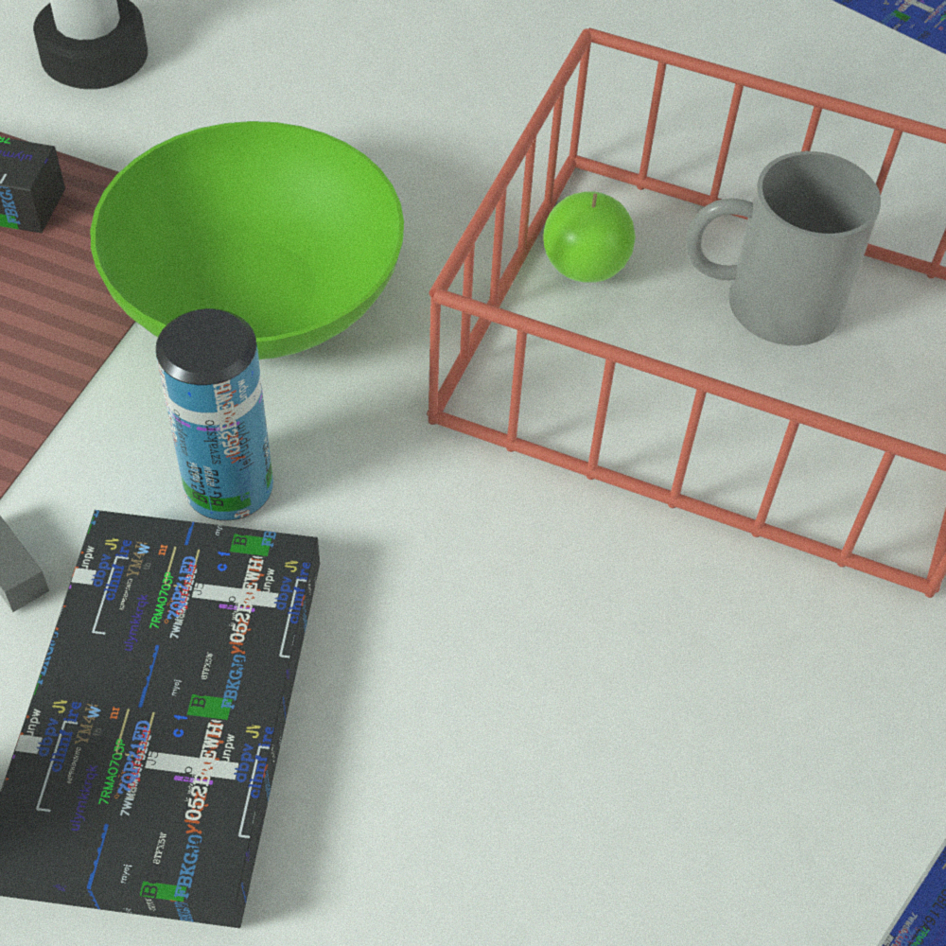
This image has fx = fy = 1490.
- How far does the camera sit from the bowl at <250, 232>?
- roughly 100.7 centimeters
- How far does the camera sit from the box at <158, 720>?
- roughly 76.7 centimeters
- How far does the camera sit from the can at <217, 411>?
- roughly 79.0 centimeters
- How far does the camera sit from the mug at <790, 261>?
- roughly 91.8 centimeters
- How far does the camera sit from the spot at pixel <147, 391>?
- roughly 93.3 centimeters
